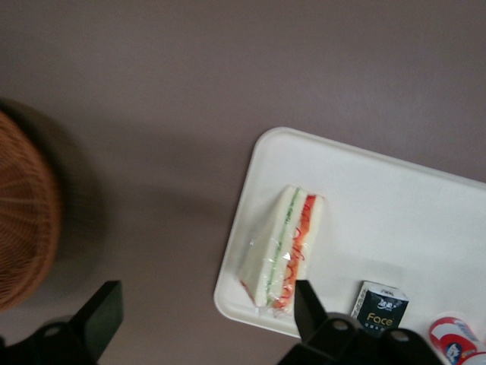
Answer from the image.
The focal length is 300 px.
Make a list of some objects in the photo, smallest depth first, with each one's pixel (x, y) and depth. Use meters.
1. wrapped sandwich: [279, 256]; 0.310 m
2. black small box: [378, 307]; 0.362 m
3. red white can: [453, 337]; 0.369 m
4. white tray: [419, 231]; 0.370 m
5. brown wicker basket: [30, 219]; 0.378 m

